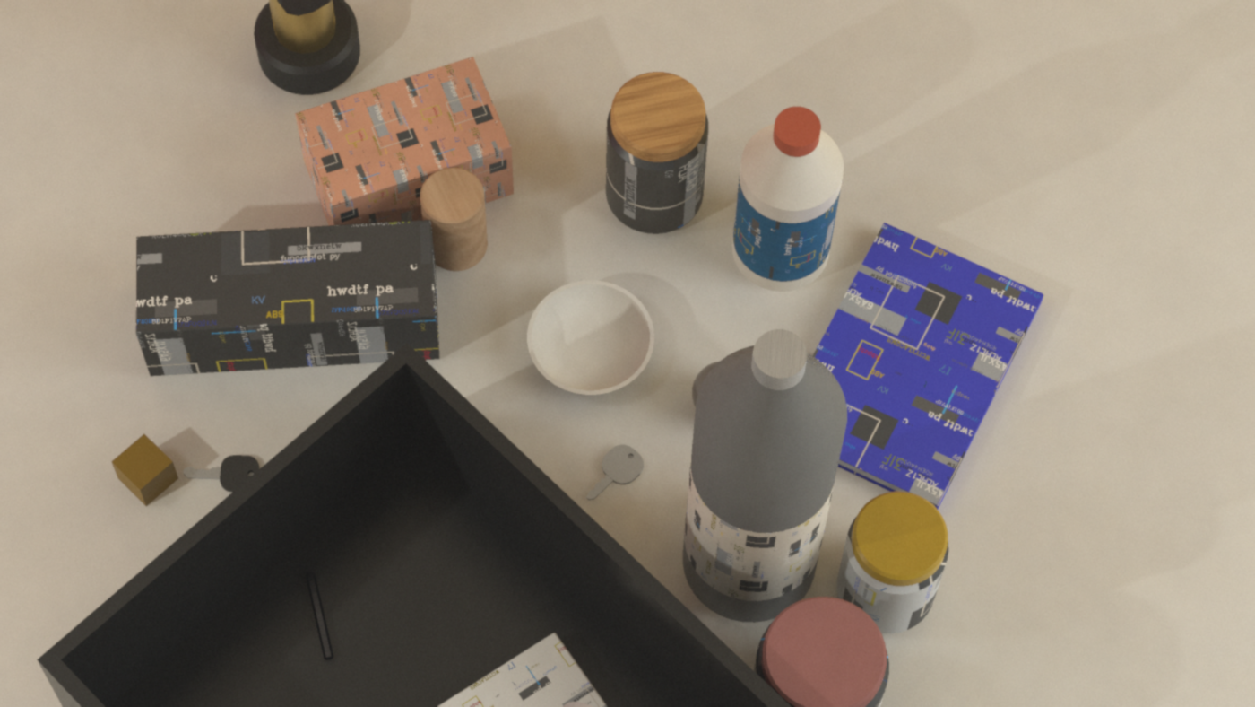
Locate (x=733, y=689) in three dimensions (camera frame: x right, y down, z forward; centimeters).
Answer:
(6.4, 20.3, 164.7)

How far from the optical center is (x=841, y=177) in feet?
5.833

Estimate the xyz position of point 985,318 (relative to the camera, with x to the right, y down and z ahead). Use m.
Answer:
(0.243, -0.024, 1.851)

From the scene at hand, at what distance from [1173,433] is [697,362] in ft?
1.061

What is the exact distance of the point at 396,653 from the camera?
1.751 m

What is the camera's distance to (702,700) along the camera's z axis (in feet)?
5.631

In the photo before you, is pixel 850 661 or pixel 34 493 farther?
pixel 34 493

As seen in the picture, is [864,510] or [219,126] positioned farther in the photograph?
[219,126]

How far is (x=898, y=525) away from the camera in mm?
1692

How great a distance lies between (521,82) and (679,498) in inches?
13.29

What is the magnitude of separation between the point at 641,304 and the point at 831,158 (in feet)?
0.562

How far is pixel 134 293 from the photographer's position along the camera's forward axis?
1.864 metres

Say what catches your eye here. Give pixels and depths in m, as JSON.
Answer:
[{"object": "key", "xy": [618, 468], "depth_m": 1.809}, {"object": "box", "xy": [286, 297], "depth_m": 1.789}]

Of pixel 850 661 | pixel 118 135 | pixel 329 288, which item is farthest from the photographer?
pixel 118 135

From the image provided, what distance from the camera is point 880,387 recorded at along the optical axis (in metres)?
1.827

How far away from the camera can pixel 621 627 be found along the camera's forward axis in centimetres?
174.5

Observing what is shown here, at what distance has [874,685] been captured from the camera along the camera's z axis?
1.639 metres

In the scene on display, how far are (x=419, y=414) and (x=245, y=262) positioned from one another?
158mm
